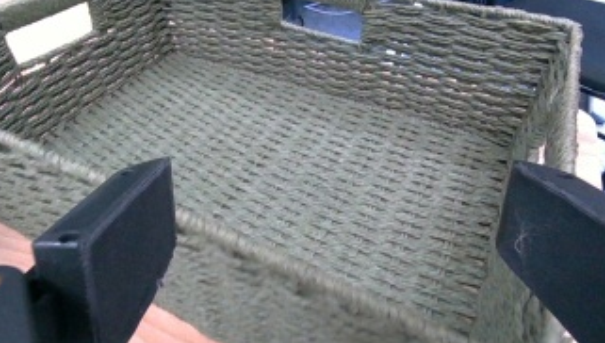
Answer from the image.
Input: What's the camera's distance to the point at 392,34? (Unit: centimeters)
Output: Roughly 33.3 cm from the viewpoint.
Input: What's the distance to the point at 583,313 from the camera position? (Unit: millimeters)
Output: 76 mm or so.
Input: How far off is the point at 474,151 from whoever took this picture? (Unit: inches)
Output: About 13.9 in from the camera.
